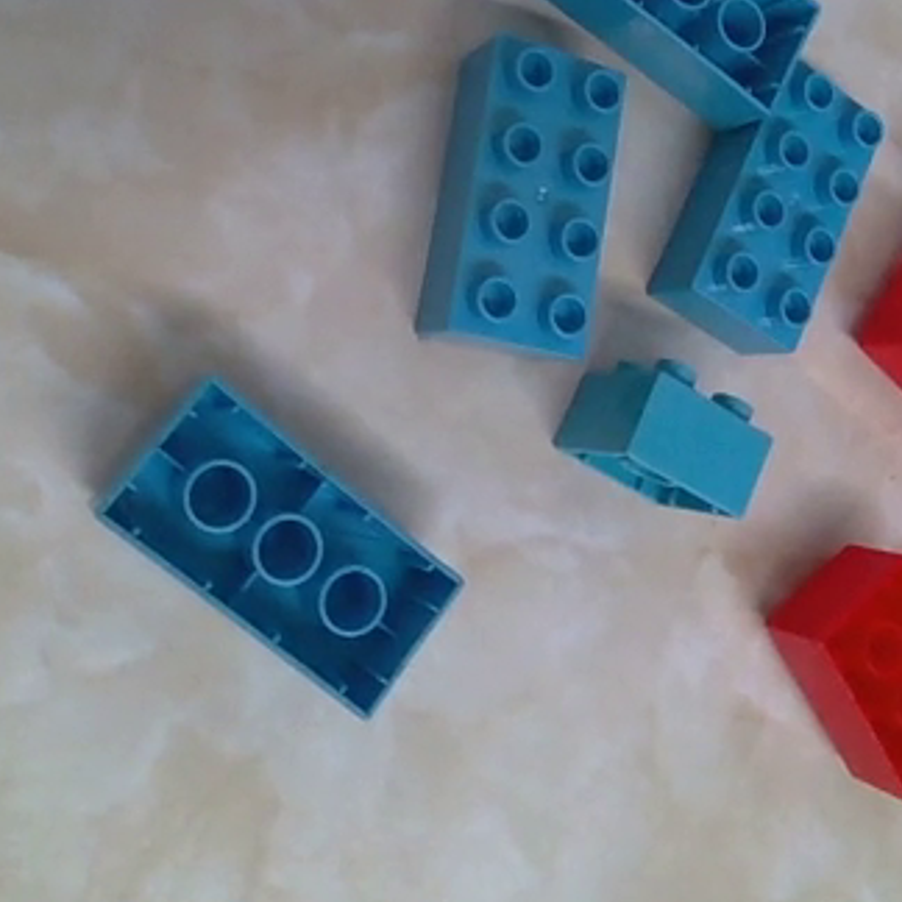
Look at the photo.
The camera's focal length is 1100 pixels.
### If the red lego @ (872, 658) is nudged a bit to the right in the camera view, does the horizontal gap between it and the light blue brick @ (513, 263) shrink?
No.

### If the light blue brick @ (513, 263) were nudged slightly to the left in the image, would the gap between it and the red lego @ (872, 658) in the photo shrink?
No.

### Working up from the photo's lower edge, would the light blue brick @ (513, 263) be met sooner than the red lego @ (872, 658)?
No.

